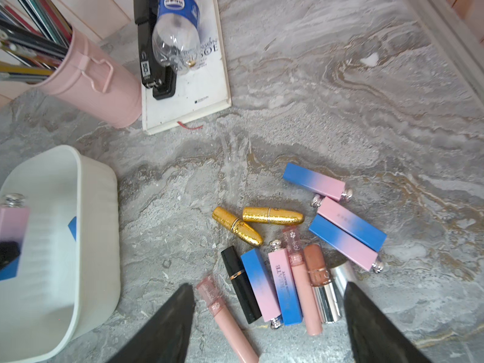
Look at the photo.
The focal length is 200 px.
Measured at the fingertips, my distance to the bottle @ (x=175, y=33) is 323 mm.
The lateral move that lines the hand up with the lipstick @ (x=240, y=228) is 38 mm to the left.
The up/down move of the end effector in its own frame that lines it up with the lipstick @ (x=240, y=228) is 75 mm down.
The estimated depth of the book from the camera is 308 mm.
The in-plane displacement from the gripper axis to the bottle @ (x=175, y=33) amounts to 131 mm to the left and 130 mm up.
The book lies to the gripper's left.
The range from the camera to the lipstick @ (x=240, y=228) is 250 mm.
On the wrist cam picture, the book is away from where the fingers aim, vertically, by 55 mm up.
